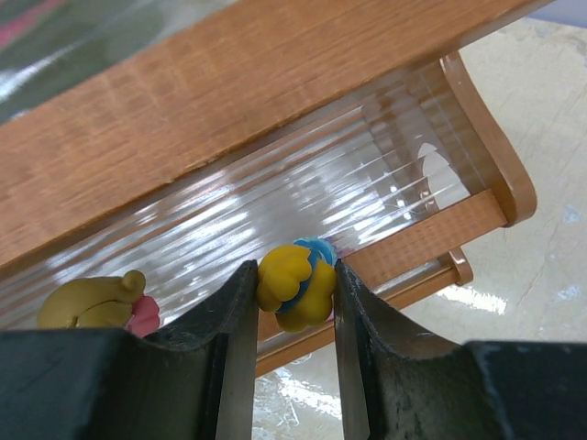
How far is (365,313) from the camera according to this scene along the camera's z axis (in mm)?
98

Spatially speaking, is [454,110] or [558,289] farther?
[558,289]

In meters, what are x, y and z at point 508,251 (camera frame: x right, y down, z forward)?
(0.189, 0.024, 0.325)

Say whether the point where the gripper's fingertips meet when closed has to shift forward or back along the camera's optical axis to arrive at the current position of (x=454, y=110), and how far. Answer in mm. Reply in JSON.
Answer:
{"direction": "forward", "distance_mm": 26}

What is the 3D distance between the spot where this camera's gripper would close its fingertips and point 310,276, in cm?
1.3

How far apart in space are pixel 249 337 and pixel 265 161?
0.226 metres

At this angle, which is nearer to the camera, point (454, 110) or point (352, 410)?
point (352, 410)

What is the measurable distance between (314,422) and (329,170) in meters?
0.228

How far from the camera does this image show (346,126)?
317 mm

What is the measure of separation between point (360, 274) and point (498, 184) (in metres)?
0.078

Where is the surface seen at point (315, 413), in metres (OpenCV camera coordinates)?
(0.014, 0.171, 0.326)

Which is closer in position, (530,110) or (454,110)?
(454,110)

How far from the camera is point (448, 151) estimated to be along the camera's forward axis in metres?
0.199

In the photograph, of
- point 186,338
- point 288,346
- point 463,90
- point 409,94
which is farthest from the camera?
point 288,346

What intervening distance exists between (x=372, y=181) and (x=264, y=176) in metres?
0.096

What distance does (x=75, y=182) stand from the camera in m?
0.053

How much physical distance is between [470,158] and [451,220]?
0.110ft

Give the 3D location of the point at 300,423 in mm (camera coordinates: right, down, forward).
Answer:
(0, 180, 327)

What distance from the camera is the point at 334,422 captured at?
1.062 ft

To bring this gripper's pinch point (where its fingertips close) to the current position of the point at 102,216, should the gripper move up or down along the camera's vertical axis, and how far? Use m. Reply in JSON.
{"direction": "up", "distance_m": 0.019}

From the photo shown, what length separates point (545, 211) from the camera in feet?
1.070

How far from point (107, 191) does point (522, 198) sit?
169 mm

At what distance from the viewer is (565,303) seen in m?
0.316

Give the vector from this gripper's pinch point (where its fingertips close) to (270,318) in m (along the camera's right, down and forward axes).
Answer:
(-0.014, 0.029, 0.034)

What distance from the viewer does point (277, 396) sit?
0.331 m

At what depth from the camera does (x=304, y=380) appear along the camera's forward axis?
13.00 inches

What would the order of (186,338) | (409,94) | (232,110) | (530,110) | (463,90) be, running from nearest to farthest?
(232,110), (186,338), (463,90), (409,94), (530,110)
